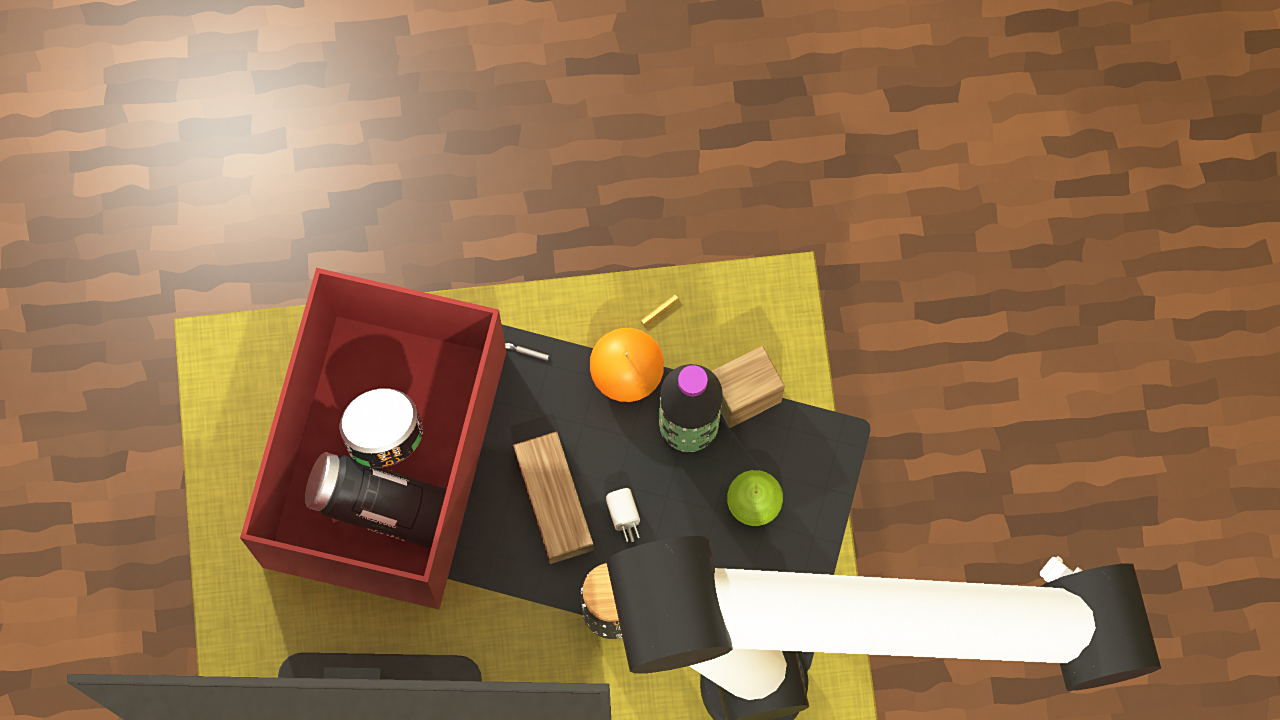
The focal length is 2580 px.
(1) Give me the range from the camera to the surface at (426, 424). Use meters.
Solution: 2.86
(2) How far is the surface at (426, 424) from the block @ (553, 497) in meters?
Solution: 0.17
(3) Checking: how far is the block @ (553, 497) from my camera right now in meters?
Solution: 2.81
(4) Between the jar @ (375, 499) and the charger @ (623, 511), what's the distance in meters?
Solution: 0.27
